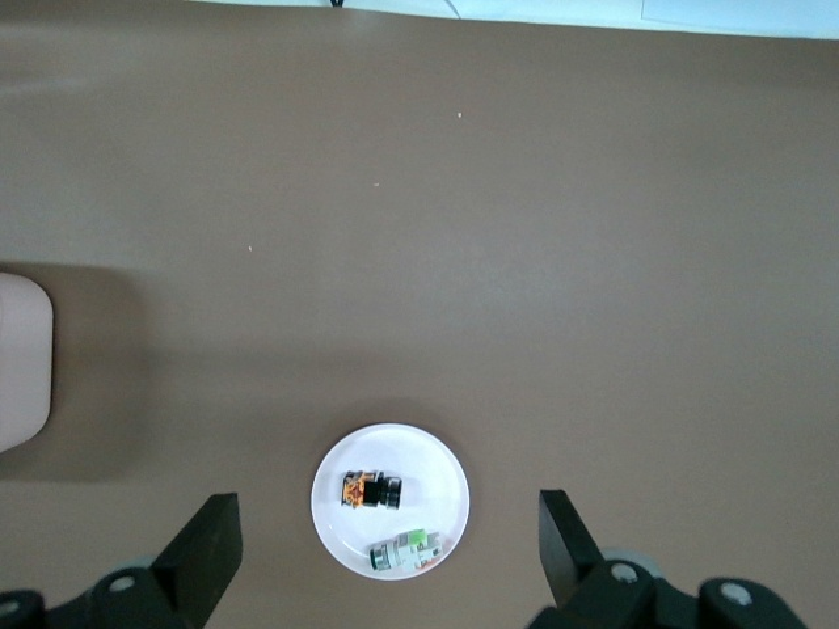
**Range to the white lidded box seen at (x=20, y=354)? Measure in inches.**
20.7 inches

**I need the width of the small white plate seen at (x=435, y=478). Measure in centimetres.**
18.6 centimetres

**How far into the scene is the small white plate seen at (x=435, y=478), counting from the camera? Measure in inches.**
23.6 inches

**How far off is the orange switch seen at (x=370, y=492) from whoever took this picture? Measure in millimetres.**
575 millimetres

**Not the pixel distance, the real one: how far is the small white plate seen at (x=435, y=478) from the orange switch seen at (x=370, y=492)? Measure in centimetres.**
7.9 centimetres

